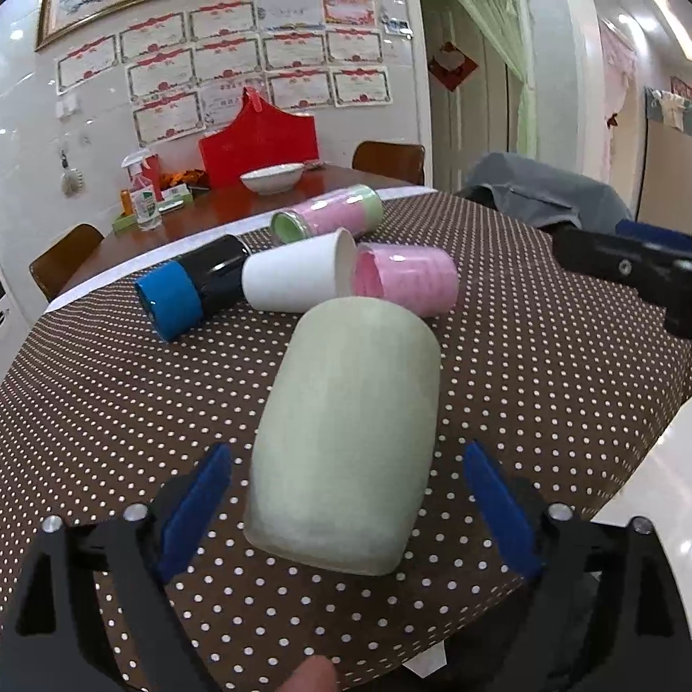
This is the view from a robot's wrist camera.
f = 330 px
Query: Starting at the white paper cup at pixel x=295, y=280 in the picture, which horizontal direction leads away from the pink cup at pixel x=407, y=282, left or right?
Result: left
Query: Pulled directly away from the camera, would the pale green cup at pixel x=343, y=426 lead the way ahead of the pink cup at pixel x=407, y=282?
Result: no
Query: Sorting the pink cup at pixel x=407, y=282 and the white paper cup at pixel x=295, y=280 by pixel x in ascending order, which comes first, the pink cup at pixel x=407, y=282 or the white paper cup at pixel x=295, y=280?
Result: the white paper cup
Query: If a lamp at the camera lit two equally pale objects, which would get more light, the pale green cup at pixel x=343, y=426 or the white paper cup at pixel x=295, y=280?
Result: the pale green cup
